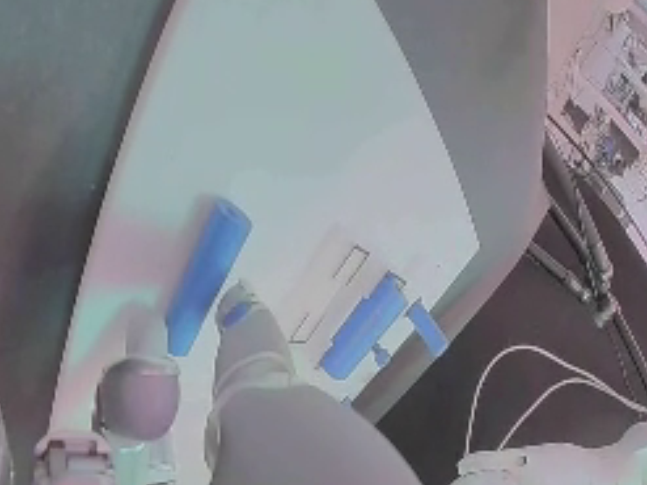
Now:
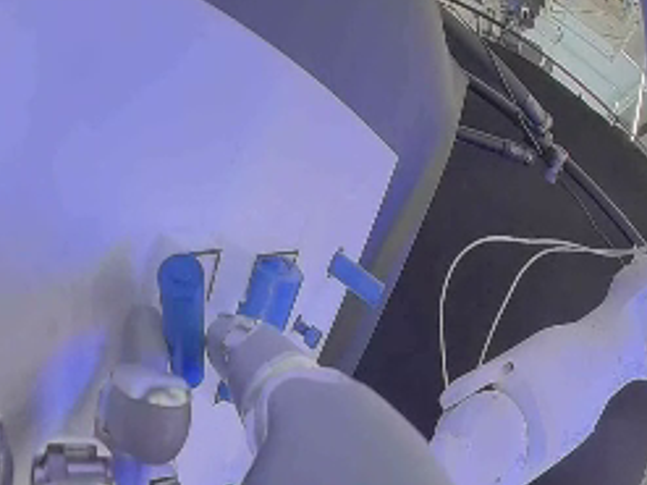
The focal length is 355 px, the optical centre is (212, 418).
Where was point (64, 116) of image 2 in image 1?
[336, 116]
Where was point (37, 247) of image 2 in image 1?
[288, 185]
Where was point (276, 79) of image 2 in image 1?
[432, 154]
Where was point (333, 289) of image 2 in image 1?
[404, 328]
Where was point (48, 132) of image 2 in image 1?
[326, 120]
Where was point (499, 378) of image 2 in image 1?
[512, 467]
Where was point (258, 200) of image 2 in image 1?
[391, 230]
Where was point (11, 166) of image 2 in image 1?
[303, 126]
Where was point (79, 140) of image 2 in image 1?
[335, 135]
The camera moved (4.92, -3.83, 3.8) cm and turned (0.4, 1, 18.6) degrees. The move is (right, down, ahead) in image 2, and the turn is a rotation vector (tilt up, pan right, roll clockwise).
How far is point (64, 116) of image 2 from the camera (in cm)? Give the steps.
Same point in image 1: (336, 116)
Lens distortion: too large to triangulate
Depth ≈ 7.0 cm
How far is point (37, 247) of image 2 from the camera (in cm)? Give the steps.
Same point in image 1: (288, 185)
Lens distortion: too large to triangulate
Depth ≈ 8.4 cm
